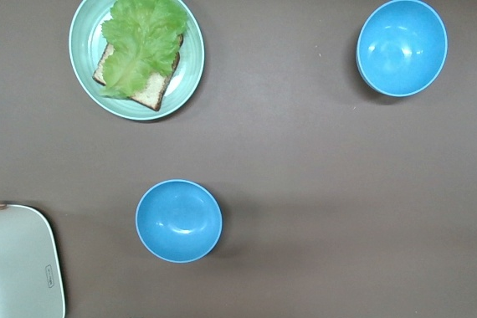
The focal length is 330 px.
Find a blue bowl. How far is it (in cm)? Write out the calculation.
Pixel: (402, 43)
Endpoints: (356, 48), (447, 48)
Size in pixels = 447 - 356 = 91 px
Real size ≈ 13.0 cm
Distance from the camera = focal length × real size / size in pixels = 330 × 13.0 / 91 = 47.1 cm
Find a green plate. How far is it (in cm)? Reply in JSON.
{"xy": [86, 39], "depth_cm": 48.5}
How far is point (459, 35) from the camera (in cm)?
51.6
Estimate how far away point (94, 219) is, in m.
0.553
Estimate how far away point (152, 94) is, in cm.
49.6
